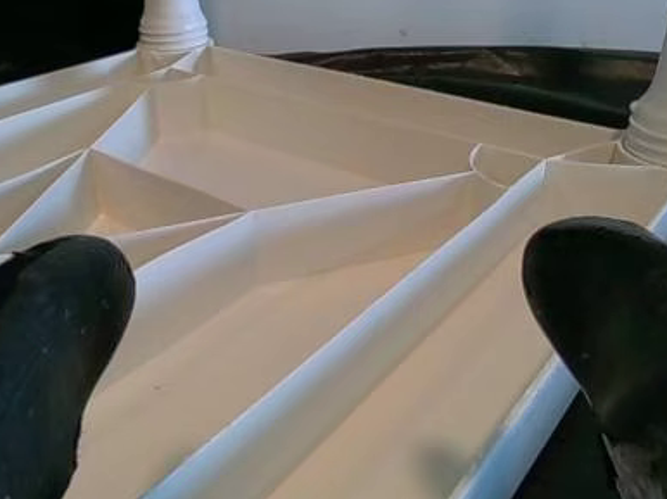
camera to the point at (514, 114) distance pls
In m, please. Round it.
0.33
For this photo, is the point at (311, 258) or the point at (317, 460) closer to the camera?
point at (317, 460)
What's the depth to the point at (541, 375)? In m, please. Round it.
0.18
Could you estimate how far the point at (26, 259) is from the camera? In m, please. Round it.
0.08
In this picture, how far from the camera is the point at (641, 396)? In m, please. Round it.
0.08
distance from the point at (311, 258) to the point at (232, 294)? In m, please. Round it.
0.03
